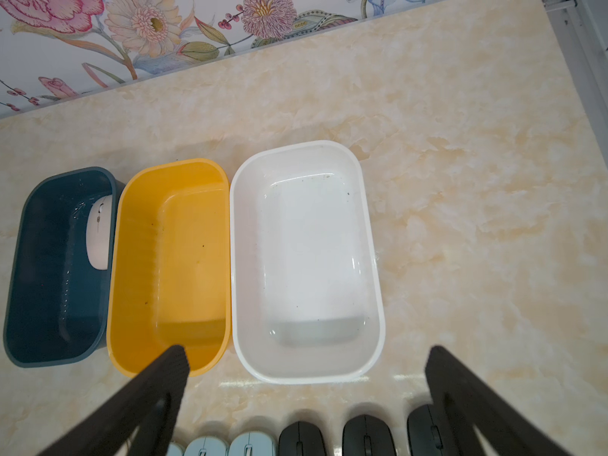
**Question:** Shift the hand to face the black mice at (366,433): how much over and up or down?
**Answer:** right by 6.4 cm, down by 22.7 cm

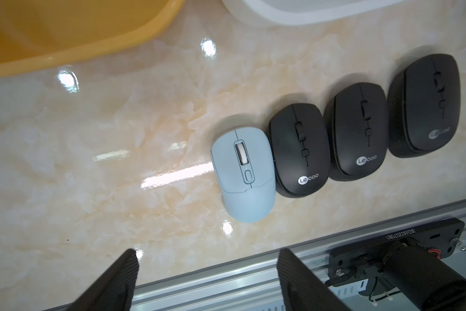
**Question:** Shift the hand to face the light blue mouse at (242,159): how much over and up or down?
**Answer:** right by 3.1 cm, up by 1.1 cm

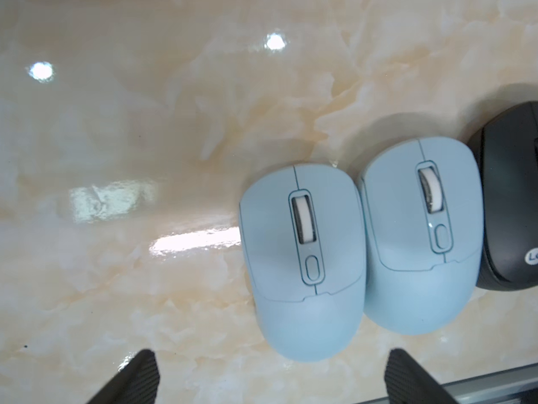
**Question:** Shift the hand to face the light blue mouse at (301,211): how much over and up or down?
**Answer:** right by 1.2 cm, up by 2.8 cm

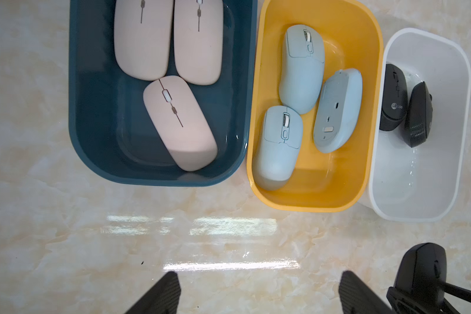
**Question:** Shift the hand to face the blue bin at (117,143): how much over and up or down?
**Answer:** left by 17.2 cm, up by 1.0 cm

